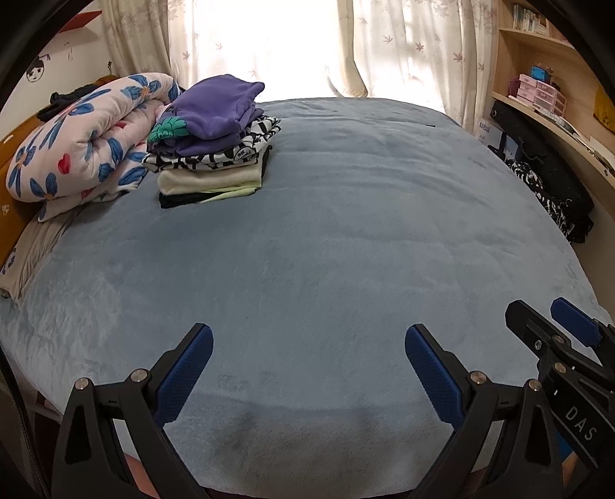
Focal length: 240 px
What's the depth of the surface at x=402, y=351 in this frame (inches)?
Approximately 10.1 inches
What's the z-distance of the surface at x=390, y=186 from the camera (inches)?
Approximately 20.0 inches
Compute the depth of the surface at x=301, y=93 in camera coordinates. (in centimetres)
Approximately 109.5 centimetres
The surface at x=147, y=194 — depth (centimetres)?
Approximately 56.9 centimetres
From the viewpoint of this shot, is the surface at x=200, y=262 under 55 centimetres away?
Yes
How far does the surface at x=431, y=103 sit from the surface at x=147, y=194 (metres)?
Approximately 1.504 metres
